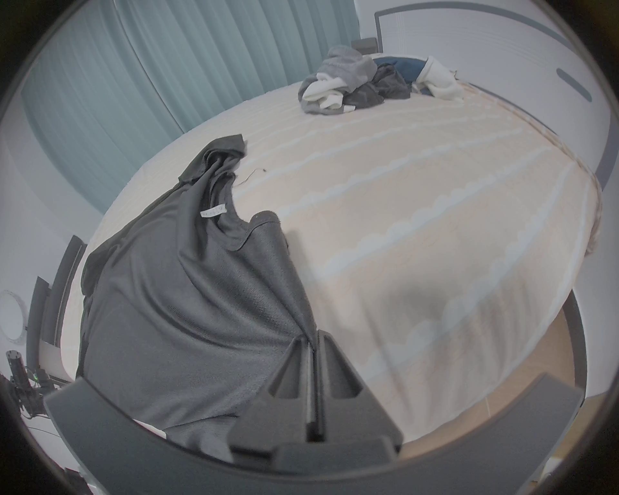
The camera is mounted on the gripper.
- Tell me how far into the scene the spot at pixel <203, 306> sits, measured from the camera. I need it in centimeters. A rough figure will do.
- 12 centimeters
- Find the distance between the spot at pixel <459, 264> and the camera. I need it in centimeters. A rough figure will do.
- 10 centimeters
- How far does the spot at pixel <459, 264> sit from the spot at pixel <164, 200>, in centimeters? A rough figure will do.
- 46 centimeters
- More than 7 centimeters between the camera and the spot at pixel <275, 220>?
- Yes
